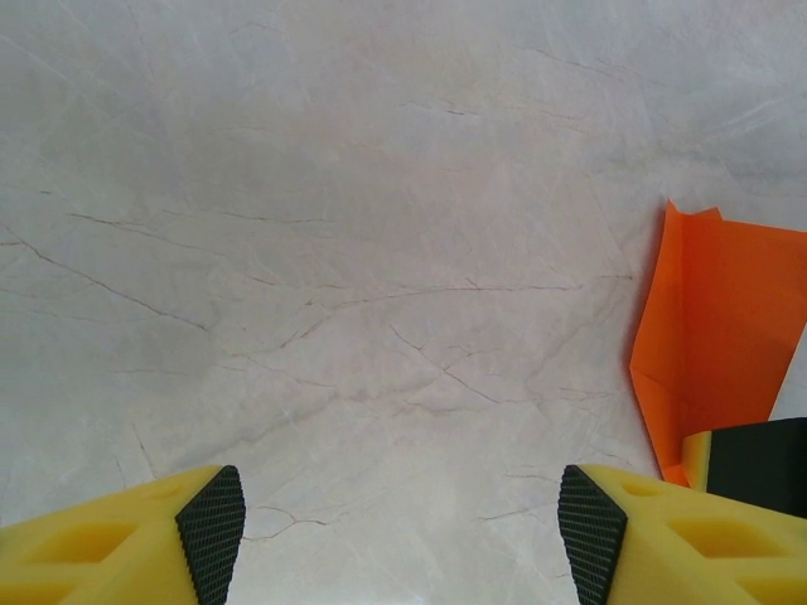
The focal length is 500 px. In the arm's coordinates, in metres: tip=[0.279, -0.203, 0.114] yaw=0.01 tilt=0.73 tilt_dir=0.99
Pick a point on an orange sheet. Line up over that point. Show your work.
Orange sheet: pixel (724, 318)
Going straight down, the gripper lands at: (278, 434)
Offset right in the picture ≈ 0.214 m
Offset up in the picture ≈ 0.048 m
Picture right, in the arm's axes = (cos(yaw), sin(yaw)) = (cos(0.01), sin(0.01)) = (1.000, 0.010)
Picture up, in the arm's axes = (-sin(yaw), cos(yaw)) = (-0.010, 1.000)
Move = offset right × picture right + offset up × picture up = 0.214 × (1.000, 0.010) + 0.048 × (-0.010, 1.000) = (0.214, 0.050) m
New position = tip + move = (0.279, -0.203) + (0.214, 0.050) = (0.493, -0.153) m
Length of the move = √(0.214² + 0.050²) = 0.220 m
Lined up before moving (within 0.02 m)? 0.220 ≥ 0.02, so no
